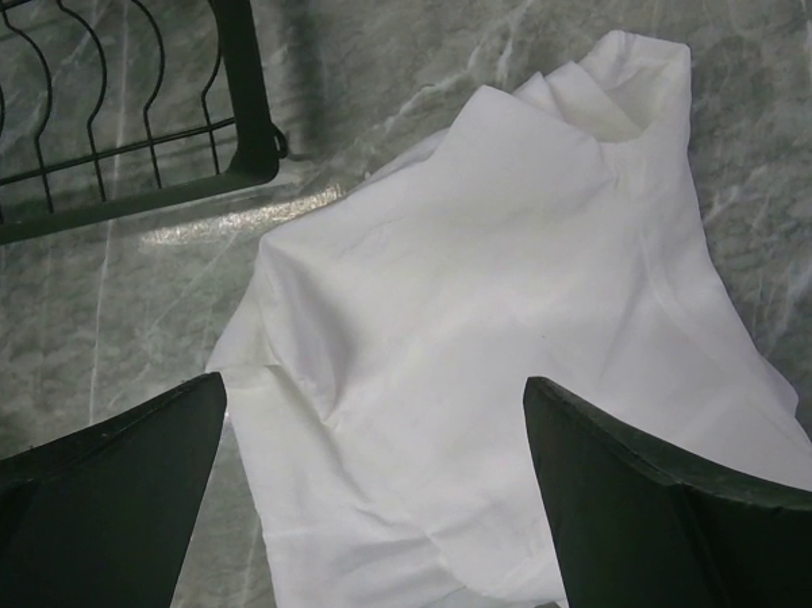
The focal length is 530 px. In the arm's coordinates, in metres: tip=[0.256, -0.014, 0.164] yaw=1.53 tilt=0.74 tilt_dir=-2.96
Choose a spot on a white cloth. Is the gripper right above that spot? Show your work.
White cloth: pixel (534, 246)
Going straight down, the gripper lands at: (435, 316)
Offset right in the image: about 0.050 m
Offset up in the image: about 0.037 m
Image right, in the arm's axes = (cos(yaw), sin(yaw)) = (cos(1.53), sin(1.53)) = (0.041, 0.999)
Image up, in the arm's axes = (-sin(yaw), cos(yaw)) = (-0.999, 0.041)
Move = offset right * image right + offset up * image up = 0.050 * (0.041, 0.999) + 0.037 * (-0.999, 0.041) = (-0.035, 0.051) m
New position = tip + move = (0.256, -0.014) + (-0.035, 0.051) = (0.221, 0.037) m
Distance to move = sqrt((-0.035)^2 + 0.051^2) = 0.062 m
Lined up (within 0.02 m)? 0.062 >= 0.02, so no
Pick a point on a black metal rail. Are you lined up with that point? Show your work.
Black metal rail: pixel (251, 168)
Going straight down, the gripper lands at: (435, 316)
Offset right in the image: about -0.100 m
Offset up in the image: about 0.080 m
Image right, in the arm's axes = (cos(yaw), sin(yaw)) = (cos(1.53), sin(1.53)) = (0.041, 0.999)
Image up, in the arm's axes = (-sin(yaw), cos(yaw)) = (-0.999, 0.041)
Move = offset right * image right + offset up * image up = -0.100 * (0.041, 0.999) + 0.080 * (-0.999, 0.041) = (-0.084, -0.097) m
New position = tip + move = (0.256, -0.014) + (-0.084, -0.097) = (0.172, -0.111) m
Distance to move = sqrt((-0.084)^2 + (-0.097)^2) = 0.128 m
Lined up (within 0.02 m)? 0.128 >= 0.02, so no
